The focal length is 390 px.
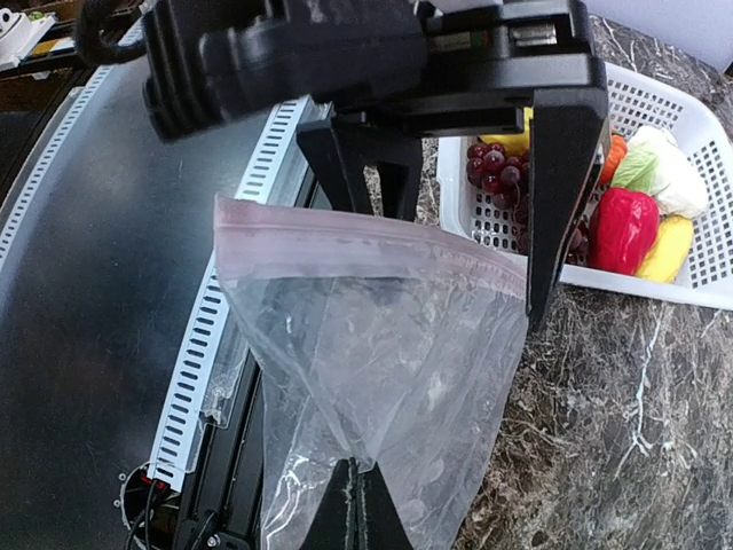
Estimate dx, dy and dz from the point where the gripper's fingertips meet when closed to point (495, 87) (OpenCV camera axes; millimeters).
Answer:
(38, -103, 1)

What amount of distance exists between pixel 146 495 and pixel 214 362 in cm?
15.3

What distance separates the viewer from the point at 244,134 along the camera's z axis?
42.8cm

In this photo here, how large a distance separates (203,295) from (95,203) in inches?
8.30

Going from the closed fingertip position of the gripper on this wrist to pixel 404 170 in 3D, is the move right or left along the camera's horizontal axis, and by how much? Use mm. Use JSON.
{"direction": "right", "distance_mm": 20}

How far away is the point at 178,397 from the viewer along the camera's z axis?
329 mm

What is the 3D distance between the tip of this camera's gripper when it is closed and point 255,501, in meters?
0.269

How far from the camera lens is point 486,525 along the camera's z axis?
28.3 centimetres

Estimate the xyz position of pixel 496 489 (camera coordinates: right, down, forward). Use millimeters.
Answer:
(123, 187, 294)

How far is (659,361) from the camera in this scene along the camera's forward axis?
12.62 inches

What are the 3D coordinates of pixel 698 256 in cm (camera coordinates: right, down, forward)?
(38.4, -2.2, 32.4)

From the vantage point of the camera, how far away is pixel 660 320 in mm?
335

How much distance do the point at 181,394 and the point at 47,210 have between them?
13.05 inches

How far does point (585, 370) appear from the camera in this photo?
324mm

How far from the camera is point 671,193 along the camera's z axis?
11.78 inches

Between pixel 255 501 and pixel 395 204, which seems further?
pixel 255 501

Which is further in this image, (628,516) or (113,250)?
(113,250)

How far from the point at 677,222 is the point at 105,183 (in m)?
0.670

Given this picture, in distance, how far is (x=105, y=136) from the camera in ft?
1.467

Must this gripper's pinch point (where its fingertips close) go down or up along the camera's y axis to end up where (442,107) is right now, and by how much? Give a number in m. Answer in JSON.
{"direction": "up", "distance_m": 0.105}

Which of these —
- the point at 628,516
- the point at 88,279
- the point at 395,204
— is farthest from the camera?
the point at 88,279

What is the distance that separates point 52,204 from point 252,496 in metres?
0.445

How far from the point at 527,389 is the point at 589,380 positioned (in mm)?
68

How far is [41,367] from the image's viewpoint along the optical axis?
1.110 ft

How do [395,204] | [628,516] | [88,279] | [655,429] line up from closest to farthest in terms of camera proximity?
[395,204], [628,516], [655,429], [88,279]

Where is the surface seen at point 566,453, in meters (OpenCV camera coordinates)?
(0.193, 0.162, 0.300)
